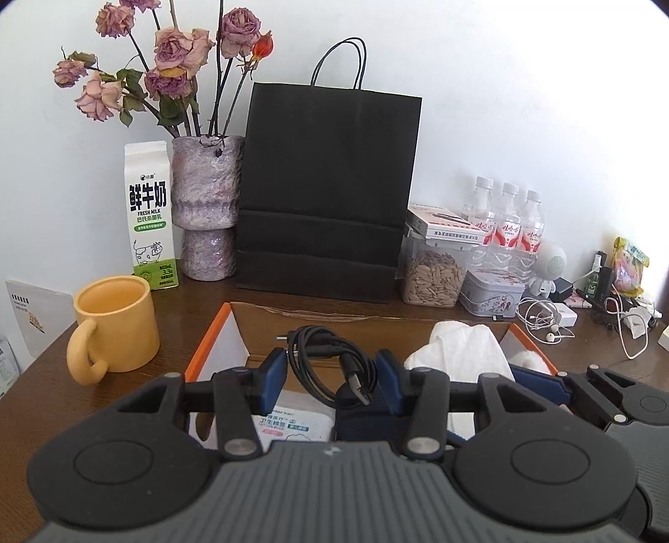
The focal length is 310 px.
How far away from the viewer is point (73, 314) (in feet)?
2.190

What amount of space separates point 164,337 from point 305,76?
1.557ft

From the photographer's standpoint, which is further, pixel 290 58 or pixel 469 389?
pixel 290 58

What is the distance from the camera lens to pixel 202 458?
0.052 metres

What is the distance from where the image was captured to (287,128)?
16.31 inches

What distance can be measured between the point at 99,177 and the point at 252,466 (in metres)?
0.744

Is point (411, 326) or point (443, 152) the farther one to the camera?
point (443, 152)

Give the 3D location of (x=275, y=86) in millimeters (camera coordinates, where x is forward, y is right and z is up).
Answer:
(394, -85, 286)

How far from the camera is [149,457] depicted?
0.048m

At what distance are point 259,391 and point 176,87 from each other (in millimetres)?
401

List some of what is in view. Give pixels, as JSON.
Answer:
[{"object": "open cardboard box", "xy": [317, 319]}, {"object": "dark wood table", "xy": [50, 376]}, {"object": "coiled black cable", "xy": [322, 355]}]

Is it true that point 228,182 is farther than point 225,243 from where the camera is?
No

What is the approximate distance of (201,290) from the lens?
47.1cm

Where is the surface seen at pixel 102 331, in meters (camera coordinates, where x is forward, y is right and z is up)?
(0.246, -0.229, -0.052)

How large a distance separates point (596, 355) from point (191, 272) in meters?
0.729

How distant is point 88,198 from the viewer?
1.787ft

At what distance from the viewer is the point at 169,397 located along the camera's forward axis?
7.8cm

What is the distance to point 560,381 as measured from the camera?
0.469ft
